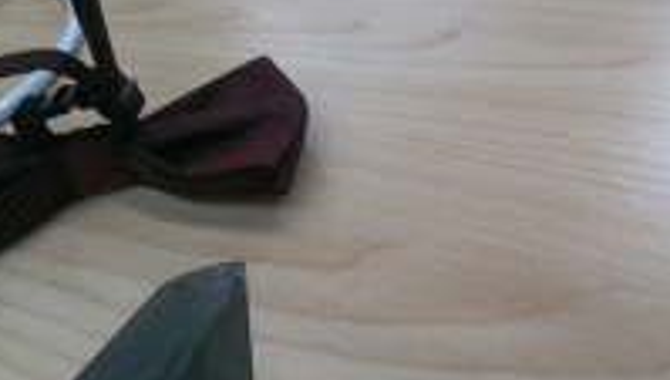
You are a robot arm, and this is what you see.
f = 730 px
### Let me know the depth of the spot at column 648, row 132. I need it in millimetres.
203

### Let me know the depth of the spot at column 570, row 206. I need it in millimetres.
187

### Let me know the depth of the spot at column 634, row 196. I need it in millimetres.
186

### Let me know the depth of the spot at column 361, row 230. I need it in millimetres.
195

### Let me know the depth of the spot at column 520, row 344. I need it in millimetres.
159

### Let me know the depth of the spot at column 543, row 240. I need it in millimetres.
180

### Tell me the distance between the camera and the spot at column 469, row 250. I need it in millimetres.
182

